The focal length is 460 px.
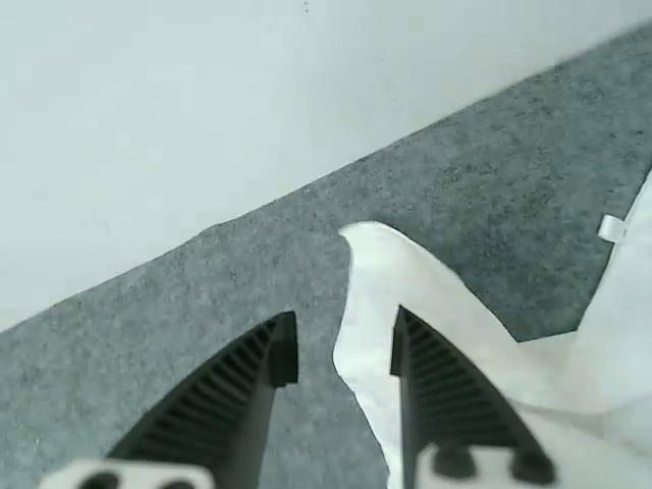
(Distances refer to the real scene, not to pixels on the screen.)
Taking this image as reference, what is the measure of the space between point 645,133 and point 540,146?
5.8cm

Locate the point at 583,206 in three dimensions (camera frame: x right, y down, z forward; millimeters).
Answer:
(151, -24, 272)

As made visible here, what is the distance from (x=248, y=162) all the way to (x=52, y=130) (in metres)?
0.120

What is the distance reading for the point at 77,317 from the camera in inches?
14.79

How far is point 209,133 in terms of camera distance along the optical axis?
299 mm

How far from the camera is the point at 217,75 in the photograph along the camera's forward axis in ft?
0.866

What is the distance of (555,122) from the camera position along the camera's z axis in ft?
0.982

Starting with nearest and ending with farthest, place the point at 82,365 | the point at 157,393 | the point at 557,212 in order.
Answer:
the point at 557,212 < the point at 157,393 < the point at 82,365

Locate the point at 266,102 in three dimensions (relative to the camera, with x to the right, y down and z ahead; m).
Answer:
(-0.037, -0.091, 0.290)

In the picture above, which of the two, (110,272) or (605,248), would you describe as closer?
(605,248)

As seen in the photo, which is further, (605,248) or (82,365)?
(82,365)

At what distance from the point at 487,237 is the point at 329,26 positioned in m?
0.154

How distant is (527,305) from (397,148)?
0.460 ft

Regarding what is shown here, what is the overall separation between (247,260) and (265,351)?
0.230 m

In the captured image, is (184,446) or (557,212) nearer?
(184,446)

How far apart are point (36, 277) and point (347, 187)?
25.8 centimetres

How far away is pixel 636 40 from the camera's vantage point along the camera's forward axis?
30.5 cm

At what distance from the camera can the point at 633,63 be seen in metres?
0.298

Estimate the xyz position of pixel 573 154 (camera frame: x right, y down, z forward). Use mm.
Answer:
(153, -57, 287)

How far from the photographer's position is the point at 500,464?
75 mm

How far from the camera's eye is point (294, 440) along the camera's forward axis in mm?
274

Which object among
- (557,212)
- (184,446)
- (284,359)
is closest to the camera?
(184,446)

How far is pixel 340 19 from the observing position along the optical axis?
0.842 feet
